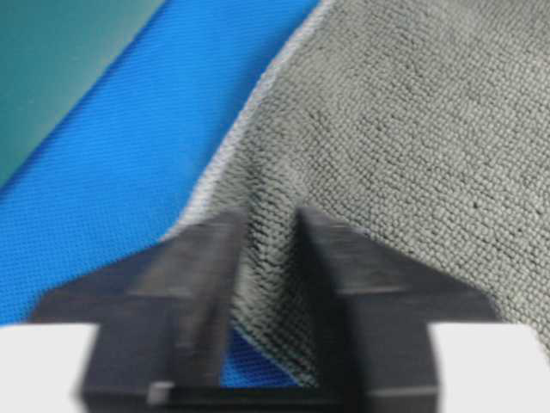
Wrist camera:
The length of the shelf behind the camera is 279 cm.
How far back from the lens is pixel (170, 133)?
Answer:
0.164 metres
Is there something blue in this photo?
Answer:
Yes, there is a bright blue surface.
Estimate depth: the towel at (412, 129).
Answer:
0.170 metres
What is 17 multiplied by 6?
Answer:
It's 102.
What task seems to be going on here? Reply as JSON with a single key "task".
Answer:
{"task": "handling a cloth with a gripper"}
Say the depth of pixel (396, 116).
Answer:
0.171 metres
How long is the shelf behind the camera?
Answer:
279 cm
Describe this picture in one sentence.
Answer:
A close-up shows a blurry dark gripper over a greyish textured cloth with a pale edge, lying on a bright blue surface with a green area in the top left corner.
